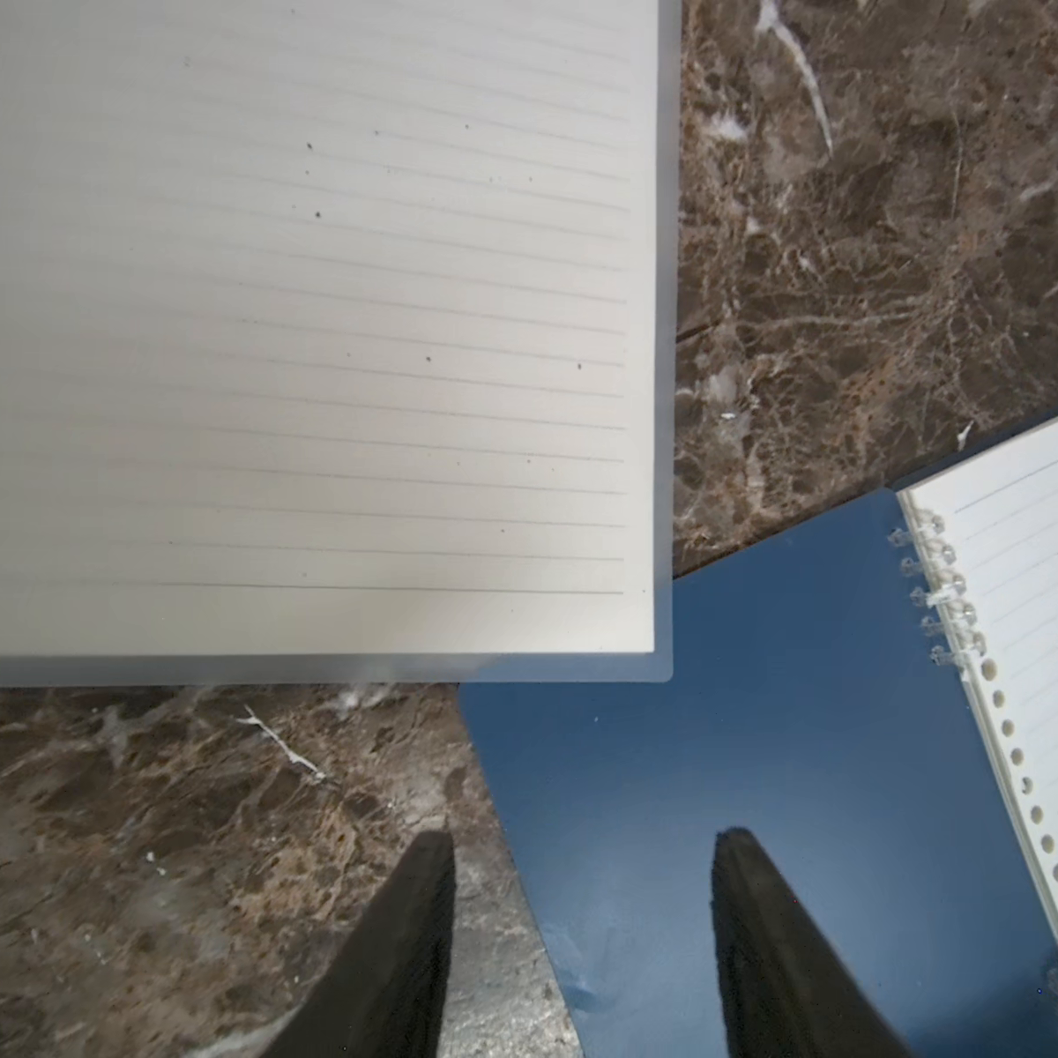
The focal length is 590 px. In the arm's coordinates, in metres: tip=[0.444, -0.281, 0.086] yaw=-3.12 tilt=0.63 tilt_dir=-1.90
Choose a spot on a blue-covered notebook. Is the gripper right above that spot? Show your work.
Blue-covered notebook: at (1025, 765)
Spot straight below the gripper: (519, 756)
Gap right in the picture ~ 0.172 m
Gap up in the picture ~ -0.013 m
Picture right, in the arm's axes = (cos(yaw), sin(yaw)) = (cos(-3.12), sin(-3.12)) = (-1.000, -0.022)
Picture up, in the arm's axes = (-sin(yaw), cos(yaw)) = (0.022, -1.000)
Move = gap right * picture right + gap up * picture up = 0.172 * (-1.000, -0.022) + (-0.013) * (0.022, -1.000) = (-0.172, 0.009) m
Goal = tip + move = (0.444, -0.281) + (-0.172, 0.009) = (0.272, -0.272) m
Length of the move = sqrt((-0.172)**2 + 0.009**2) = 0.172 m
Lined up (within 0.02 m)? 0.172 >= 0.02, so no
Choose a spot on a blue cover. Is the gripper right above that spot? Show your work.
Blue cover: at (808, 736)
Spot straight below the gripper: (519, 756)
Gap right in the picture ~ 0.089 m
Gap up in the picture ~ 0.001 m
Picture right, in the arm's axes = (cos(yaw), sin(yaw)) = (cos(-3.12), sin(-3.12)) = (-1.000, -0.022)
Picture up, in the arm's axes = (-sin(yaw), cos(yaw)) = (0.022, -1.000)
Move = gap right * picture right + gap up * picture up = 0.089 * (-1.000, -0.022) + 0.001 * (0.022, -1.000) = (-0.089, -0.003) m
Goal = tip + move = (0.444, -0.281) + (-0.089, -0.003) = (0.355, -0.284) m
Length of the move = sqrt((-0.089)**2 + (-0.003)**2) = 0.089 m
Lined up (within 0.02 m)? 0.089 >= 0.02, so no
